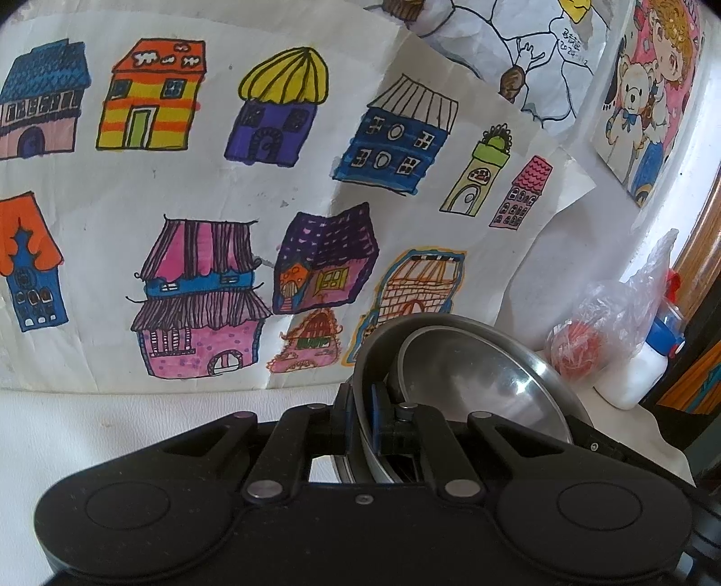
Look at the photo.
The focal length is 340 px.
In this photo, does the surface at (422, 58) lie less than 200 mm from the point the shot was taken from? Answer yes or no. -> Yes
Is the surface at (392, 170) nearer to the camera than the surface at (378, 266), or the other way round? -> The surface at (392, 170)
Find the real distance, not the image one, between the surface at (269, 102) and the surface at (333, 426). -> Approx. 126 mm
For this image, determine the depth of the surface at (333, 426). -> Approx. 102 mm
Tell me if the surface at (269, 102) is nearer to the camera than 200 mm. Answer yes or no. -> Yes
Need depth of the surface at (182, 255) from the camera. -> Approx. 143 mm
